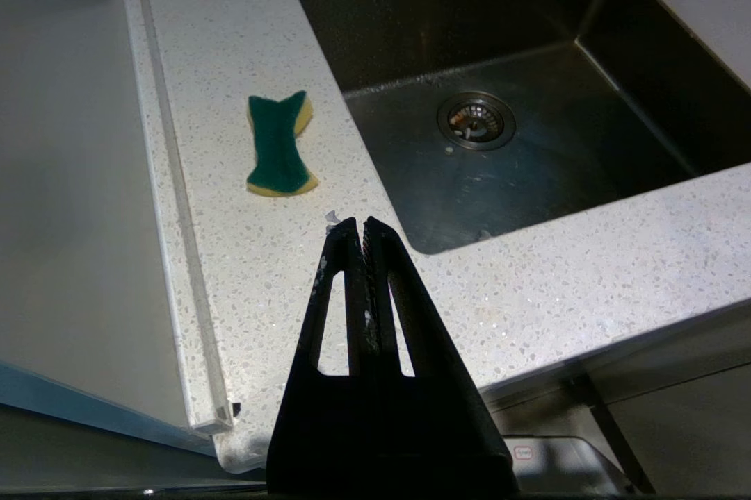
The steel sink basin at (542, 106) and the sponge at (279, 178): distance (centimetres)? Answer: Taking depth into account, the steel sink basin at (542, 106) and the sponge at (279, 178) are 53.0 cm apart.
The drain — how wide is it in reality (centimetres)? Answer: The drain is approximately 11.5 cm in width.
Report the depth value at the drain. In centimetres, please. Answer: From where the picture was taken, the drain is about 67.7 cm away.
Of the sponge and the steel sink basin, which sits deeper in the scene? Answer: Between the sponge and the steel sink basin, the more distant from the lens is the steel sink basin.
